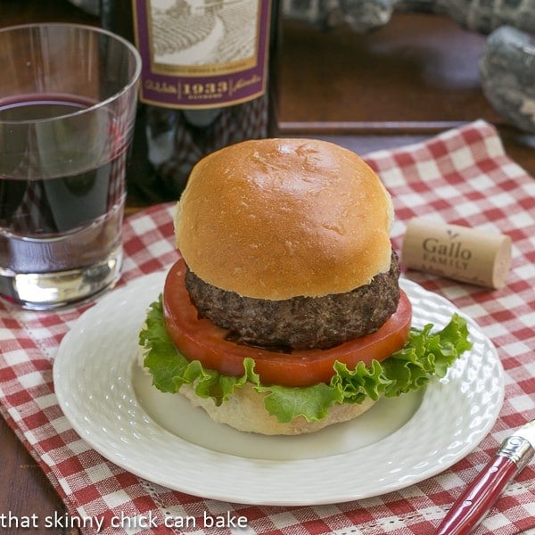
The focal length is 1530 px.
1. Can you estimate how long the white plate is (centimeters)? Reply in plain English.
About 16.3cm.
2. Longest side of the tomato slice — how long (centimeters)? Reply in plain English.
Around 9.0cm, longest side.
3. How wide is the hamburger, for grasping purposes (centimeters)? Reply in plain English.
I'd say 11.1cm.
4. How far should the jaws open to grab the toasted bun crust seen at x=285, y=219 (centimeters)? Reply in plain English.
About 8.1cm.
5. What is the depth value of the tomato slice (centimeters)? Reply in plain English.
I'd estimate 57.6cm.
